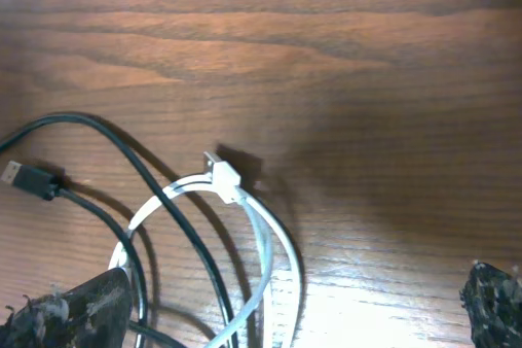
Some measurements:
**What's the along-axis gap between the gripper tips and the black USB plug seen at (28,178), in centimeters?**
approximately 10.1 cm

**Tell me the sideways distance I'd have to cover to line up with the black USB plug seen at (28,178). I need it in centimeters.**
left by 15.2 cm

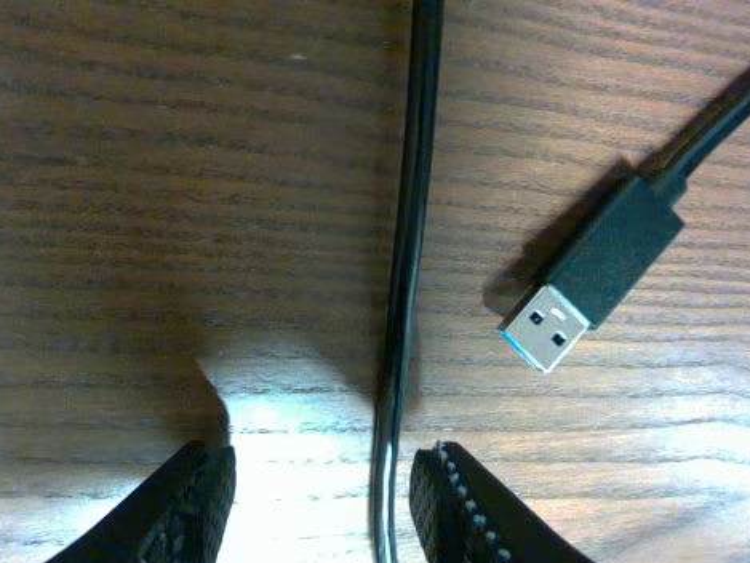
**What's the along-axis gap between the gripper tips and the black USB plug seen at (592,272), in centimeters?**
approximately 1.8 cm

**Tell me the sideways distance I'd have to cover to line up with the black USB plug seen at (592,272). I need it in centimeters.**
right by 5.1 cm

